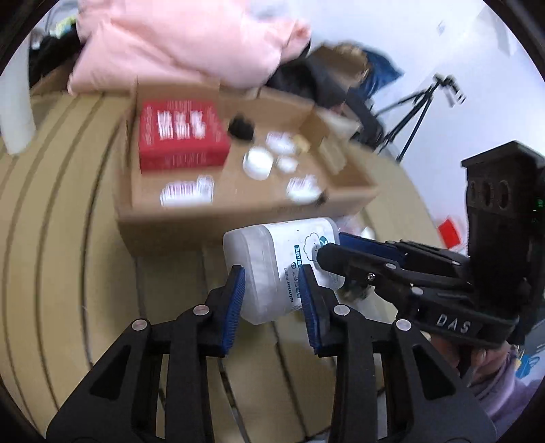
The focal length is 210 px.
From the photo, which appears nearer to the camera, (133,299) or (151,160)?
(133,299)

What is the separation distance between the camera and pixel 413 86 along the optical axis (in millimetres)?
976

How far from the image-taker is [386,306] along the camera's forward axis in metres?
0.269

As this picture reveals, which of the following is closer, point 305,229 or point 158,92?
point 305,229

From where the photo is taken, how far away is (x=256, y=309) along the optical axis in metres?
0.129

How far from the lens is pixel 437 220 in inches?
70.11

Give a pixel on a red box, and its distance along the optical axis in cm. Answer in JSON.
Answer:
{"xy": [182, 136], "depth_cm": 21.2}

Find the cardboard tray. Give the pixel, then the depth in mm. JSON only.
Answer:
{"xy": [238, 218], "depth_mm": 173}

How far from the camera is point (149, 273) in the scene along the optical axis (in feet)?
0.528

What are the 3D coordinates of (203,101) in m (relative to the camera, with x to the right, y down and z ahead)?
(-0.097, -0.169, 0.260)

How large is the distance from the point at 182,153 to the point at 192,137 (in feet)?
0.085

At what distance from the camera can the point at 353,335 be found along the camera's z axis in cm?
6.6

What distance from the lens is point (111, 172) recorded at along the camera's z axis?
0.612ft

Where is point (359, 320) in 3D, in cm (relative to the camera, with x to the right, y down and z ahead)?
(3.7, 4.2, 7.5)

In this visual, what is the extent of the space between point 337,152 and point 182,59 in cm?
30.2

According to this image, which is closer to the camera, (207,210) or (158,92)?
(207,210)

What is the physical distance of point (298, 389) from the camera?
159mm

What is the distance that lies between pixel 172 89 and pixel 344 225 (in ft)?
1.015

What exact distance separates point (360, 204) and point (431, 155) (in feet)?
7.475

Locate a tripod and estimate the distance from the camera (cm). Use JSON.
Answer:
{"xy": [407, 120], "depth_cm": 93.6}
